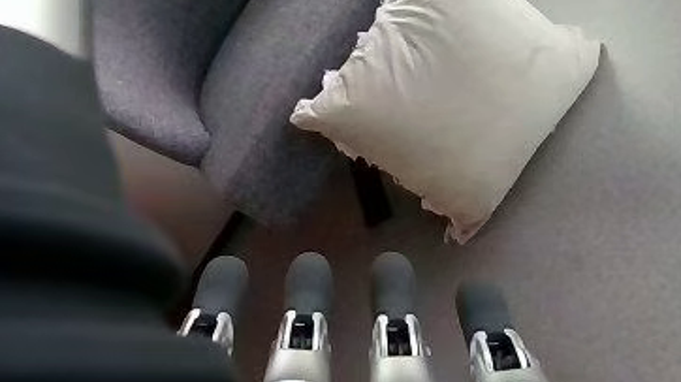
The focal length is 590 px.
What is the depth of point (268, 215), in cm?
108.7
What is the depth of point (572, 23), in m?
1.206
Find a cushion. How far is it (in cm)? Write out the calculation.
Position in the image: (461, 78)
Opposite edges: (374, 20), (540, 141)
Size in pixels = √((540 − 374)² + (141 − 20)²) = 205 px
Real size ≈ 35.4 cm
Depth = focal length × real size ÷ size in pixels = 590 × 35.4 ÷ 205 = 101.9 cm
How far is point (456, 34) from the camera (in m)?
0.945
